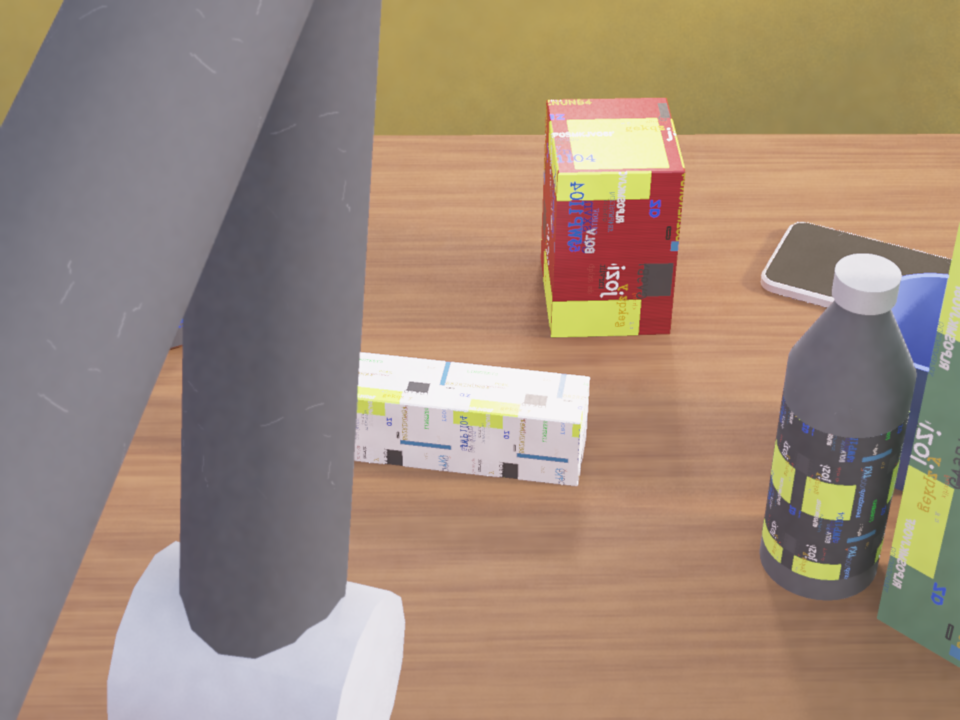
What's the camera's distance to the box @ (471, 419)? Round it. 38 inches.
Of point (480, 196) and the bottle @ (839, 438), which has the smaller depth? The bottle @ (839, 438).
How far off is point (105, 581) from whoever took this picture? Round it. 37 inches.
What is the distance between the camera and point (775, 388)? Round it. 42 inches.
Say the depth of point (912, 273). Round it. 45 inches.
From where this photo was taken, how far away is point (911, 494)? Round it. 34 inches.
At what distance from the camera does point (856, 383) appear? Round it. 33 inches.
